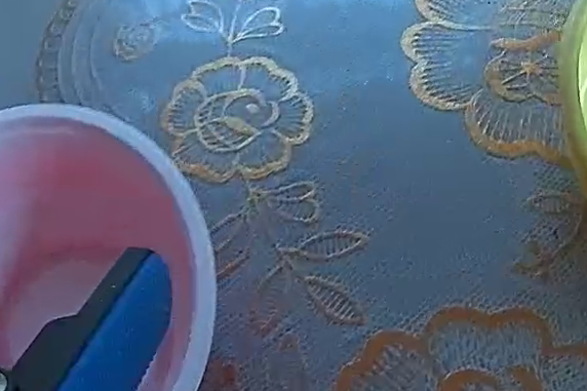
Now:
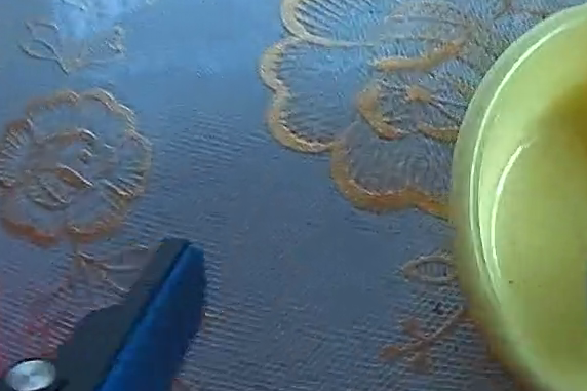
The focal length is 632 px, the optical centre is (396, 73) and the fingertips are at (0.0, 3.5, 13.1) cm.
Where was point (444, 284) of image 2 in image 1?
[559, 214]
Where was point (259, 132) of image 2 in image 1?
[404, 94]
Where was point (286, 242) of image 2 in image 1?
[431, 180]
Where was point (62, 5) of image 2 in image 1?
out of view
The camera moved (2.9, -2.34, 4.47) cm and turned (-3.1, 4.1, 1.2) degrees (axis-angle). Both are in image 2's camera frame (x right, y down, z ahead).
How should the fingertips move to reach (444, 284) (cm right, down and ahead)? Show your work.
Same point in image 1: (559, 214)
Lens distortion: small
Without the rotation = (559, 214) rotated by (3.1, -4.1, -1.2) degrees = (513, 174)
Parallax in y = 174 - 284 = -110 px
Pixels from centre = 174 - 73 = 101 px
Depth = (focal length * move down - pixels from centre * move ahead) / parallax = (632 * (-2.34) - 101 * 4.47) / (-110) = (-1478.88 - 451.47) / (-110) = -1930.35 / (-110) = 17.5 cm
Right of the camera: about 1.4 cm
Down from the camera: about 6.1 cm
From the fingertips = (right, down, depth) - fingertips = (1.4, 6.1, 17.5) - (0.0, 3.5, 13.1) = (1.4, 2.6, 4.4) cm
Between the fingers? no
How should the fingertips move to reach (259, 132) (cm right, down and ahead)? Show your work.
Same point in image 1: (404, 94)
Lens distortion: small
Without the rotation = (404, 94) rotated by (3.1, -4.1, -1.2) degrees = (359, 60)
Parallax in x = 359 - 259 = 100 px
Pixels from centre = 359 - 396 = -37 px
Depth = (focal length * move right - pixels from centre * move ahead) / parallax = (632 * 2.9 - (-37) * 4.47) / 100 = (1832.8 - (-165.39)) / 100 = 1998.19 / 100 = 20.0 cm
Right of the camera = (x - centre x) * depth / focal length = (259 - 396) * 20.0 / 632 = -4.3 cm
Down from the camera = (y - centre y) * depth / focal length = (132 - 73) * 20.0 / 632 = 1.9 cm
From the fingertips = (right, down, depth) - fingertips = (-4.3, 1.9, 20.0) - (0.0, 3.5, 13.1) = (-4.3, -1.6, 6.9) cm
Between the fingers? no
